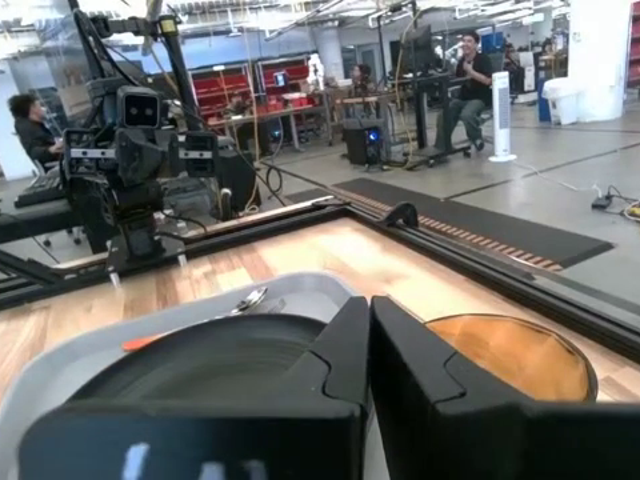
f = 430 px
Let me know the depth of point column 471, row 80. Give it in cm. Number only.
471.6
Which is more close to camera, point column 68, row 220 or point column 178, row 266?
point column 178, row 266
Estimate the camera's range to point column 535, row 284. Give it in cm. Number only.
44.5
I'd like the distance from the camera to point column 355, row 378. Give it in cm. Number only.
6.5
